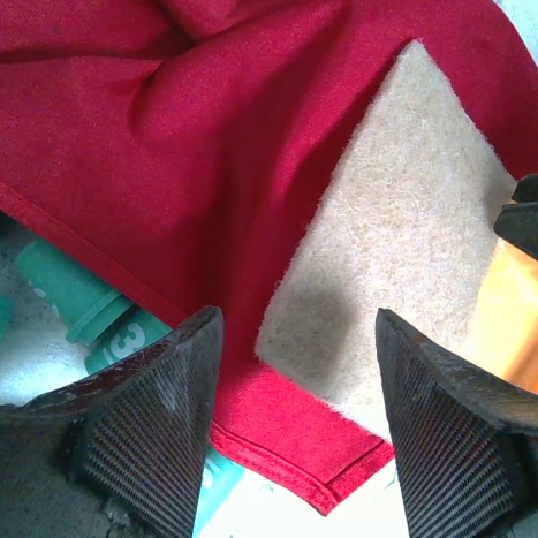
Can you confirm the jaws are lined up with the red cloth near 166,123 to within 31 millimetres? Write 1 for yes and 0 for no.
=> 0
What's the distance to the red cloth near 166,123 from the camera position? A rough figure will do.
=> Around 188 millimetres.
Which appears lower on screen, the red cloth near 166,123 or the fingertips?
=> The fingertips.
